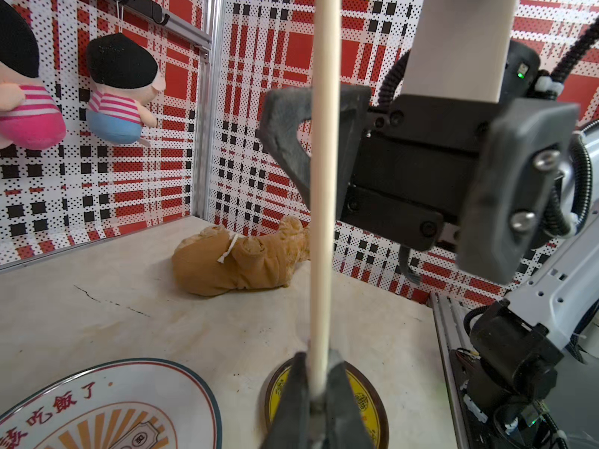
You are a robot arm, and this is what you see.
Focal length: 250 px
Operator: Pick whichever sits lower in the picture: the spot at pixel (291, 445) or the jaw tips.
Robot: the spot at pixel (291, 445)
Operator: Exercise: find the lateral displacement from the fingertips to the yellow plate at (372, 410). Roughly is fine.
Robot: 7 centimetres to the right
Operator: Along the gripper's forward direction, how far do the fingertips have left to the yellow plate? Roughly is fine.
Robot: 12 centimetres
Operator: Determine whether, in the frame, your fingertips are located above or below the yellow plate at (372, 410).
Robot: above
